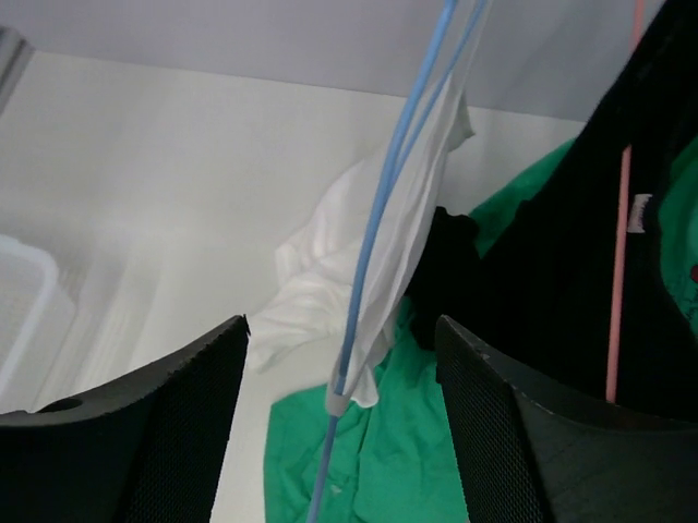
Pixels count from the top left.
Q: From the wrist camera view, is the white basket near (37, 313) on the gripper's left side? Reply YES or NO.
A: YES
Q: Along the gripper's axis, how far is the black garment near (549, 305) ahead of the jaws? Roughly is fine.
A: 4 in
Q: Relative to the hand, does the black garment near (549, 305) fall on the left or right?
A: right
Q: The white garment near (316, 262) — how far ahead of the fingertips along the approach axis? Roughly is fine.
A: 11 in
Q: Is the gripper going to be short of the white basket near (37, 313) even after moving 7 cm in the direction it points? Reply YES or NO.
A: YES
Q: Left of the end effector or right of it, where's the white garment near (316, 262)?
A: left
